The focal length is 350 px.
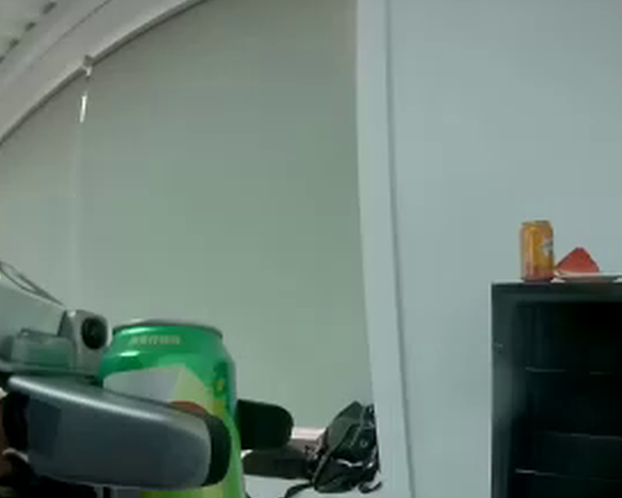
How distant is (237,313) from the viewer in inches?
53.29

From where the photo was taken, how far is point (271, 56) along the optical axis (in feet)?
4.567

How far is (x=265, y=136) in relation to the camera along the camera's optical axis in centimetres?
134.8

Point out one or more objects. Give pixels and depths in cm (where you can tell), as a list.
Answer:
- can [173,368]
- fridge [616,423]: 52.0 cm

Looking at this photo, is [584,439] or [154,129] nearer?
[584,439]

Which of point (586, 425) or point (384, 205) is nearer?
point (586, 425)

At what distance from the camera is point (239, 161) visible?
4.566ft

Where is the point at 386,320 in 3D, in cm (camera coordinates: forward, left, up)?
(98.7, -21.3, -20.3)

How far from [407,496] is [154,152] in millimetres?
1715

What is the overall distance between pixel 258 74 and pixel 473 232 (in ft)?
3.404

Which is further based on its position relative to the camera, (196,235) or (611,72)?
(196,235)

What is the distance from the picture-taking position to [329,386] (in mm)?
1154

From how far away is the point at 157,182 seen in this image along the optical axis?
5.273 ft

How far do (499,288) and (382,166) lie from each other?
0.614 meters

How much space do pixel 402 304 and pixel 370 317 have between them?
4.22 inches

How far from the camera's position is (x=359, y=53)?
1149 mm

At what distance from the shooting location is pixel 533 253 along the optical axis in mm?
552

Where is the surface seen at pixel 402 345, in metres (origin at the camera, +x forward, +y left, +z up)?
(0.957, -0.256, -0.275)
